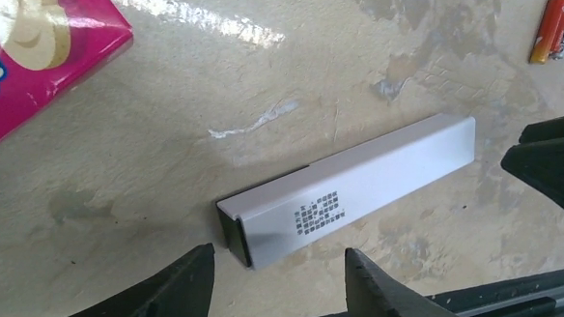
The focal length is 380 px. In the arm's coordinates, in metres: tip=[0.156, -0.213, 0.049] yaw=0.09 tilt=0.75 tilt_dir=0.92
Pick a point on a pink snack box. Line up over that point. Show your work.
Pink snack box: at (37, 43)
Spot straight below the gripper: (261, 244)
Offset right in the picture ≈ -0.066 m
Offset up in the picture ≈ 0.076 m
Picture right, in the arm's axes = (cos(yaw), sin(yaw)) = (cos(0.09), sin(0.09)) = (0.996, 0.090)
Picture up, in the arm's axes = (-sin(yaw), cos(yaw)) = (-0.090, 0.996)
Move = offset right · picture right + offset up · picture up = -0.066 · (0.996, 0.090) + 0.076 · (-0.090, 0.996) = (-0.073, 0.070) m
Goal = tip + move = (0.156, -0.213) + (-0.073, 0.070) = (0.083, -0.143) m
Distance to move = √((-0.073)² + 0.070²) = 0.101 m
Lined up before moving (within 0.02 m)? 0.101 ≥ 0.02, so no
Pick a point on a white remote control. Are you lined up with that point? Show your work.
White remote control: at (370, 178)
Spot straight below the gripper: (261, 244)
Offset right in the picture ≈ 0.059 m
Offset up in the picture ≈ 0.021 m
Picture right, in the arm's axes = (cos(yaw), sin(yaw)) = (cos(0.09), sin(0.09)) = (0.996, 0.090)
Picture up, in the arm's axes = (-sin(yaw), cos(yaw)) = (-0.090, 0.996)
Move = offset right · picture right + offset up · picture up = 0.059 · (0.996, 0.090) + 0.021 · (-0.090, 0.996) = (0.057, 0.026) m
Goal = tip + move = (0.156, -0.213) + (0.057, 0.026) = (0.213, -0.187) m
Distance to move = √(0.057² + 0.026²) = 0.063 m
Lined up (within 0.02 m)? 0.063 ≥ 0.02, so no
